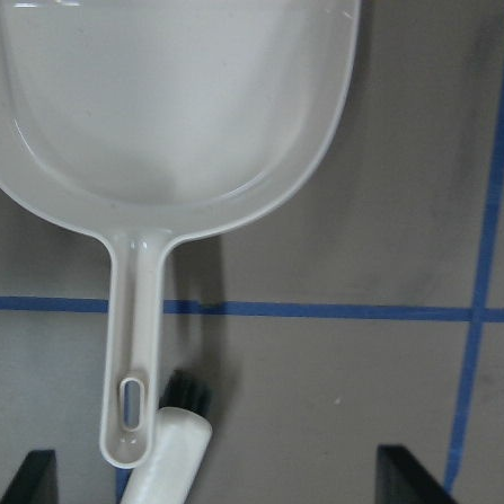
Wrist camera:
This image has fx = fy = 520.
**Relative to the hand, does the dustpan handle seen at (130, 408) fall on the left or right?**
I'd say left.

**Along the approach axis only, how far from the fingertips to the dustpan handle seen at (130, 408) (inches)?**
Roughly 5.9 in ahead of the tips.

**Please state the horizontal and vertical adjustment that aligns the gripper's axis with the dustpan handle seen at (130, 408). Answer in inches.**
It's 1.6 in to the left and 1.6 in down.

